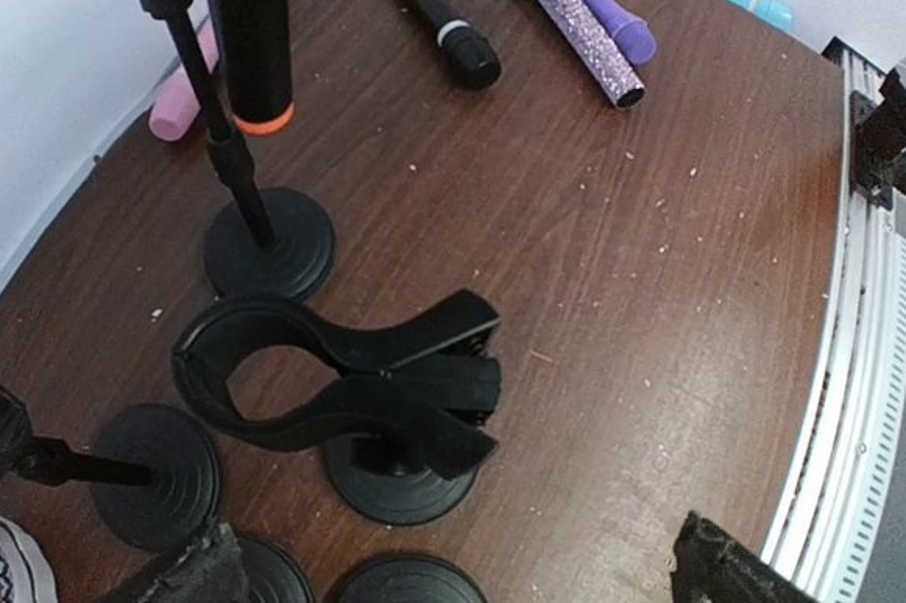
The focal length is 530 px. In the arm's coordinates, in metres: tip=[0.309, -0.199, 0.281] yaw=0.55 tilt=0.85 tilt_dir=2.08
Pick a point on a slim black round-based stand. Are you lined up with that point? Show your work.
Slim black round-based stand: pixel (410, 597)
Going straight down, the gripper lands at: (439, 523)
Error right in the picture ~ -0.019 m
Error up in the picture ~ -0.052 m
Picture right, in the arm's axes = (cos(yaw), sin(yaw)) = (cos(0.55), sin(0.55)) = (0.853, 0.523)
Picture up, in the arm's axes = (-sin(yaw), cos(yaw)) = (-0.523, 0.853)
Move = error right * picture right + error up * picture up = -0.019 * (0.853, 0.523) + (-0.052) * (-0.523, 0.853) = (0.011, -0.054) m
Target = tip + move = (0.309, -0.199) + (0.011, -0.054) = (0.320, -0.253) m
Distance to move = sqrt(0.011**2 + (-0.054)**2) = 0.055 m
Lined up (within 0.02 m)? 0.055 >= 0.02, so no
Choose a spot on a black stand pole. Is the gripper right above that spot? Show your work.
Black stand pole: pixel (272, 242)
Going straight down, the gripper lands at: (439, 523)
Error right in the picture ~ -0.134 m
Error up in the picture ~ 0.202 m
Picture right, in the arm's axes = (cos(yaw), sin(yaw)) = (cos(0.55), sin(0.55)) = (0.853, 0.523)
Picture up, in the arm's axes = (-sin(yaw), cos(yaw)) = (-0.523, 0.853)
Move = error right * picture right + error up * picture up = -0.134 * (0.853, 0.523) + 0.202 * (-0.523, 0.853) = (-0.220, 0.102) m
Target = tip + move = (0.309, -0.199) + (-0.220, 0.102) = (0.089, -0.097) m
Distance to move = sqrt((-0.220)**2 + 0.102**2) = 0.242 m
Lined up (within 0.02 m)? 0.242 >= 0.02, so no
